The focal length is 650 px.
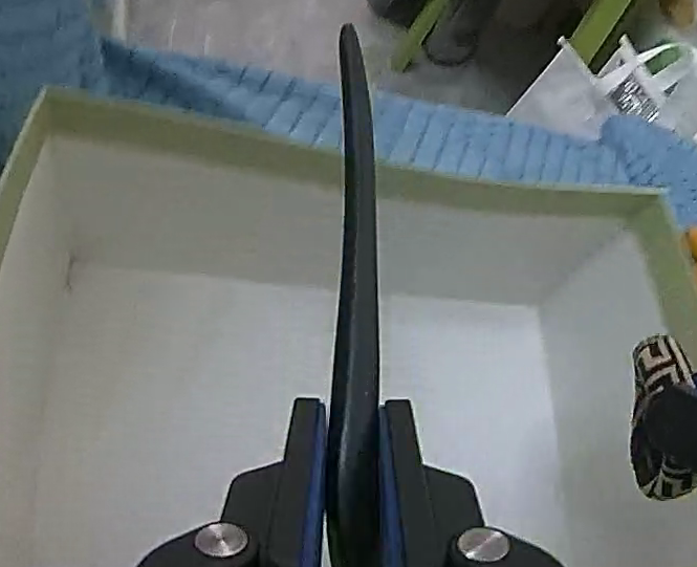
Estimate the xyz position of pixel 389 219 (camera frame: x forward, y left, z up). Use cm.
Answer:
(23.9, -1.5, 2.4)

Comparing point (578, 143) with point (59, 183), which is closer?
point (59, 183)

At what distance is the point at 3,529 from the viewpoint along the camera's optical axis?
0.173m

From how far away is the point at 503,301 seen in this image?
31.8 cm

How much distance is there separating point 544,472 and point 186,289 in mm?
186

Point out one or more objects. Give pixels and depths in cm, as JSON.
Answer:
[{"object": "dark blue hair clip", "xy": [356, 212], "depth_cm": 14.2}]

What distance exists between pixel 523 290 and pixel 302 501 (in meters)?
0.236

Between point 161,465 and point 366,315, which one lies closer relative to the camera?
point 366,315

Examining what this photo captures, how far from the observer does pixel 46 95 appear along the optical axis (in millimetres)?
180

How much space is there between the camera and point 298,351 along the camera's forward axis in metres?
0.282

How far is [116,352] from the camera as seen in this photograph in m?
0.256

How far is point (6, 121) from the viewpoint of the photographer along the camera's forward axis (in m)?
0.202

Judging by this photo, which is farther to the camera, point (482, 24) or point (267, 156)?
point (482, 24)

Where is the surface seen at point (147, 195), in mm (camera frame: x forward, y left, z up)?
(228, 74, 32)

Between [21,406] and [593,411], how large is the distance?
0.235 m

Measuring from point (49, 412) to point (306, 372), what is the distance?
111 mm

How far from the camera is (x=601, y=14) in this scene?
76.0 centimetres

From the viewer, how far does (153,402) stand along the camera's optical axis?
25.2 cm
